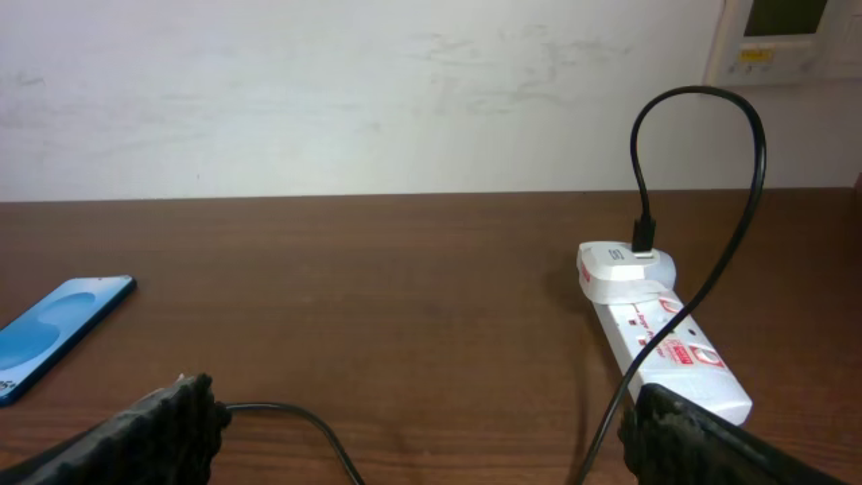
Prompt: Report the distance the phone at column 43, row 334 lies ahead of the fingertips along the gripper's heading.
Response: 9.1 in

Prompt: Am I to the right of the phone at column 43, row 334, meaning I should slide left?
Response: yes

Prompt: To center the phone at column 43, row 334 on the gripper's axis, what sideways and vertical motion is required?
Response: 13.0 in left, 6.2 in down

